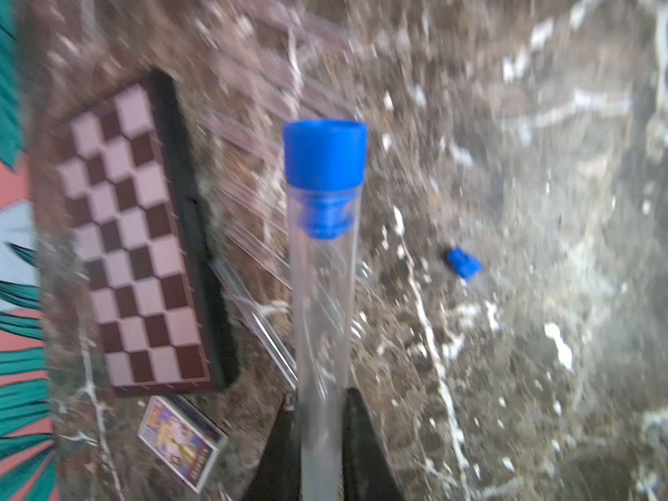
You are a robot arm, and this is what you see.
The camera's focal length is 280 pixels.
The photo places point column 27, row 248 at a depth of 0.365 metres.
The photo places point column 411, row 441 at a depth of 0.241 metres.
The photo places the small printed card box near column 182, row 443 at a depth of 0.284 metres.
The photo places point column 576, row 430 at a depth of 0.210 metres.
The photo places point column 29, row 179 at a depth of 0.332 metres.
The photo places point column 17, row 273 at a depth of 0.356 metres.
